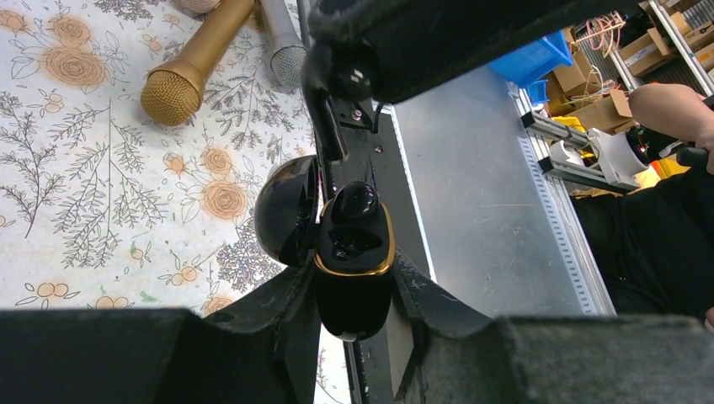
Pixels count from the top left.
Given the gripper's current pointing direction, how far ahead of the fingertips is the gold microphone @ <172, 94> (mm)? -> 190 mm
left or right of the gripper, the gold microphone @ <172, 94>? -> left
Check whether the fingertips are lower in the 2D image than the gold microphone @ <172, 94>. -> yes
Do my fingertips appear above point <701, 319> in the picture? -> yes
